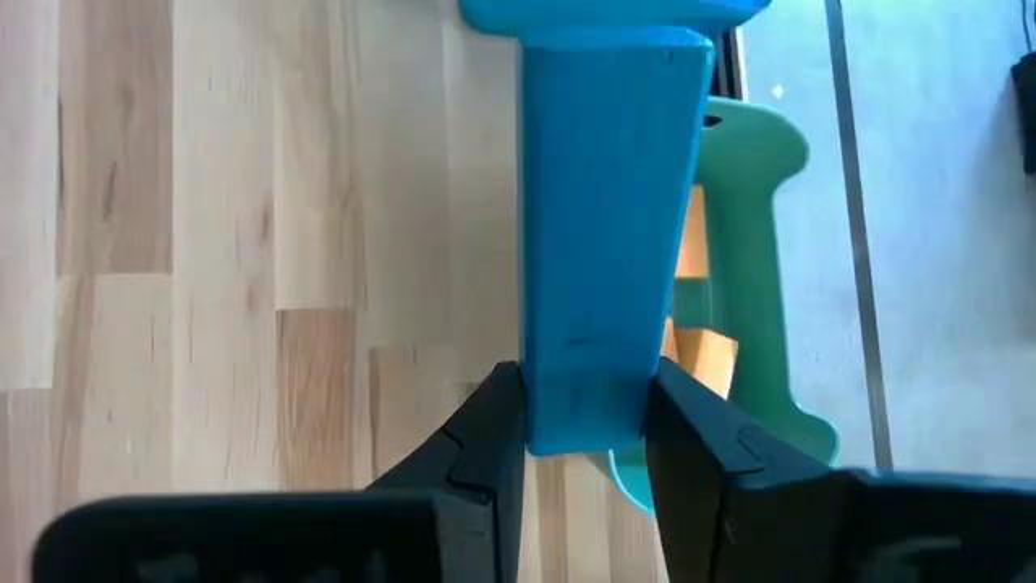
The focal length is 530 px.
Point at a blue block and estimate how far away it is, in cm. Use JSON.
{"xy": [612, 80], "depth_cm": 6.7}
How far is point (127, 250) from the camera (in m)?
0.240
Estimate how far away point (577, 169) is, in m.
0.073
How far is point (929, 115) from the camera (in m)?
1.736
